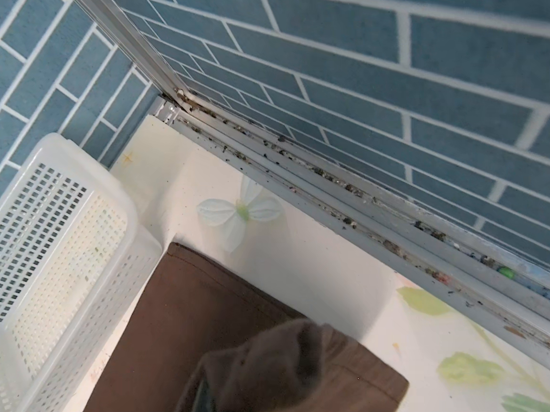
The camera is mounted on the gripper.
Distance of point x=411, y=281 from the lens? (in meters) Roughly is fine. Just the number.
0.32
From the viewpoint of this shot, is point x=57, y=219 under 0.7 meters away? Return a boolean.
True
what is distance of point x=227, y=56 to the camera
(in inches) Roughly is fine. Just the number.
13
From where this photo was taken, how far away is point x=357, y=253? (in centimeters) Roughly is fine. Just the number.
34
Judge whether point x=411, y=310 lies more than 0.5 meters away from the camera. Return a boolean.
False
